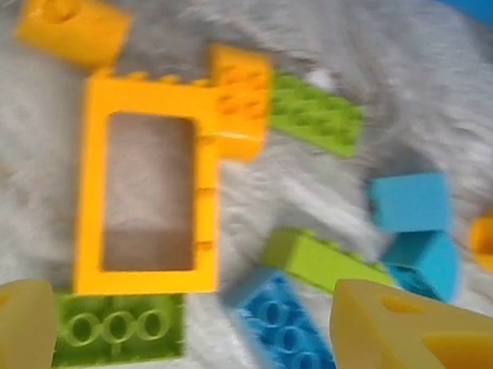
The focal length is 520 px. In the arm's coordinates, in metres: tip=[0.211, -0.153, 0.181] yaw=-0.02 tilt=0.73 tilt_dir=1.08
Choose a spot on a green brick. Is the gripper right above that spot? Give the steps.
Green brick: pixel (104, 330)
Spot straight below the gripper: (70, 253)
Error right in the picture ~ 0.017 m
Error up in the picture ~ -0.034 m
Picture right, in the arm's axes = (cos(yaw), sin(yaw)) = (cos(-0.02), sin(-0.02)) = (1.000, -0.020)
Picture up, in the arm's axes = (-sin(yaw), cos(yaw)) = (0.020, 1.000)
Move = error right * picture right + error up * picture up = 0.017 * (1.000, -0.020) + (-0.034) * (0.020, 1.000) = (0.016, -0.034) m
New position = tip + move = (0.211, -0.153) + (0.016, -0.034) = (0.227, -0.187) m
Distance to move = sqrt(0.016**2 + (-0.034)**2) = 0.038 m
Lined up (within 0.02 m)? 0.038 >= 0.02, so no
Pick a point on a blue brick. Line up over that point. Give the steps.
Blue brick: pixel (286, 340)
Spot straight below the gripper: (70, 253)
Error right in the picture ~ 0.111 m
Error up in the picture ~ -0.047 m
Picture right, in the arm's axes = (cos(yaw), sin(yaw)) = (cos(-0.02), sin(-0.02)) = (1.000, -0.020)
Picture up, in the arm's axes = (-sin(yaw), cos(yaw)) = (0.020, 1.000)
Move = error right * picture right + error up * picture up = 0.111 * (1.000, -0.020) + (-0.047) * (0.020, 1.000) = (0.110, -0.049) m
New position = tip + move = (0.211, -0.153) + (0.110, -0.049) = (0.321, -0.202) m
Distance to move = sqrt(0.110**2 + (-0.049)**2) = 0.120 m
Lined up before the move (within 0.02 m)? 0.120 >= 0.02, so no
